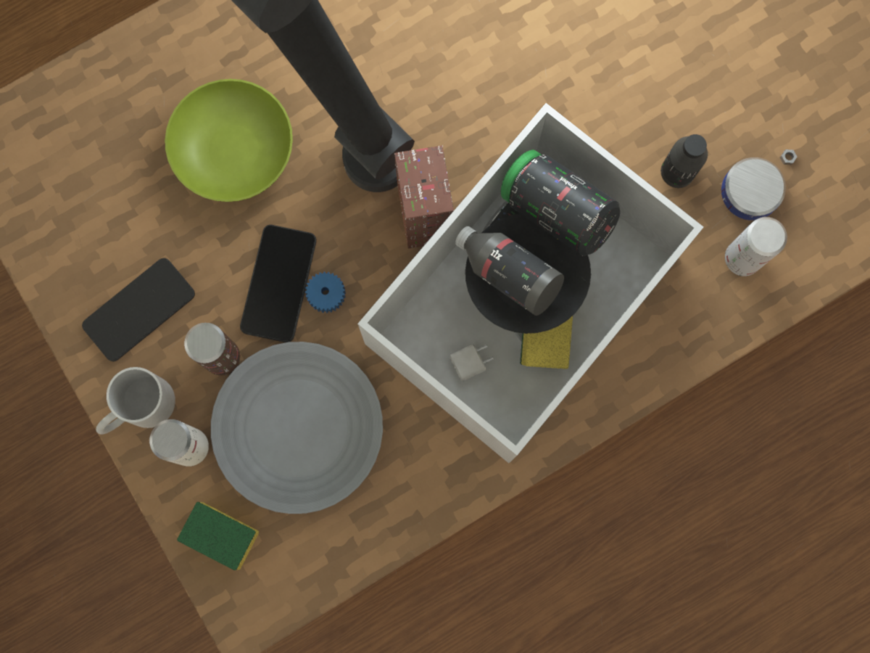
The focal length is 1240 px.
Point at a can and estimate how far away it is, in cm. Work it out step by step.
Pixel: (178, 442)
Opposite edges: (171, 461), (187, 424)
Size in the image = sqrt((187 - 171)**2 + (461 - 424)**2) = 40 px
True size ~ 5.0 cm
Distance from the camera = focal length * true size / size in the image = 1240 * 5.0 / 40 = 155.0 cm
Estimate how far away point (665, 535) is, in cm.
245.8
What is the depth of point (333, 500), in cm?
168.0
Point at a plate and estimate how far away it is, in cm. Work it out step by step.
Pixel: (296, 427)
Opposite edges: (211, 427), (382, 427)
Size in the image = 382 - 211 = 171 px
True size ~ 23.4 cm
Distance from the camera = focal length * true size / size in the image = 1240 * 23.4 / 171 = 169.7 cm
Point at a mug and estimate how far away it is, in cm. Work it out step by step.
Pixel: (137, 400)
Opposite edges: (107, 401), (173, 393)
Size in the image = sqrt((173 - 107)**2 + (401 - 393)**2) = 66 px
True size ~ 8.8 cm
Distance from the camera = focal length * true size / size in the image = 1240 * 8.8 / 66 = 165.3 cm
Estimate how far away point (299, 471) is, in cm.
170.5
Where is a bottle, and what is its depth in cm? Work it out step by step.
Pixel: (684, 161)
Opposite edges: (670, 151), (699, 170)
Size in the image = sqrt((699 - 670)**2 + (170 - 151)**2) = 35 px
True size ~ 4.7 cm
Distance from the camera = focal length * true size / size in the image = 1240 * 4.7 / 35 = 166.5 cm
